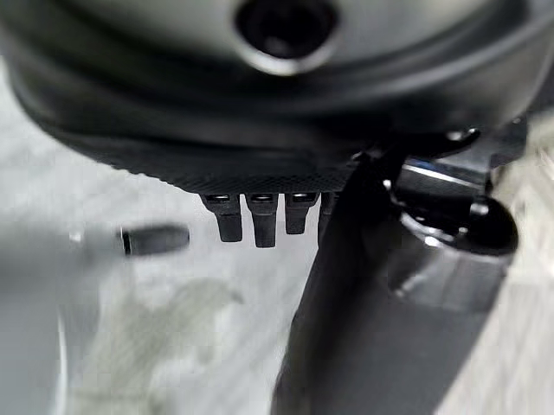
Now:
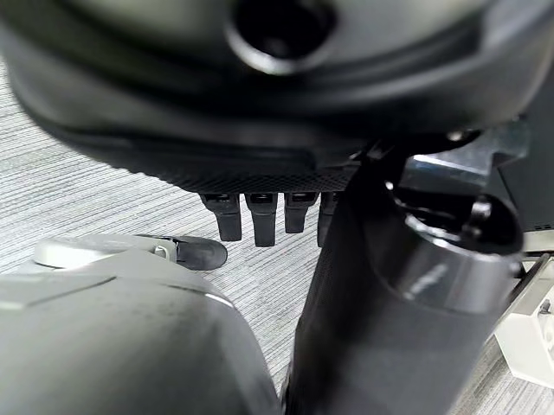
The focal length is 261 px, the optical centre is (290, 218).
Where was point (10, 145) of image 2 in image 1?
out of view
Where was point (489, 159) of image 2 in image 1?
on the gripper
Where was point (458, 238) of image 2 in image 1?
on the gripper
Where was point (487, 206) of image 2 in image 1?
on the gripper
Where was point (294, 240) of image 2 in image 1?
hidden
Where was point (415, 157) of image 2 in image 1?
moved
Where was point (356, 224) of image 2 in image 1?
on the gripper
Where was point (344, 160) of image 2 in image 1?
on the gripper
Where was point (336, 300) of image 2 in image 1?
on the gripper
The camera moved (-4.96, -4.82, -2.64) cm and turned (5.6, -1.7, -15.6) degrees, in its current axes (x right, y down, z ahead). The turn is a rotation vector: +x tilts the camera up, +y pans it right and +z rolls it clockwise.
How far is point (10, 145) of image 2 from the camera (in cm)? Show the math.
In image 1: out of view, so can't triangulate
Depth by eye ≈ 45.2 cm
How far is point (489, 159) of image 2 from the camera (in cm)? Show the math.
In image 1: it moves with the camera, so can't triangulate
Depth by eye ≈ 5.7 cm
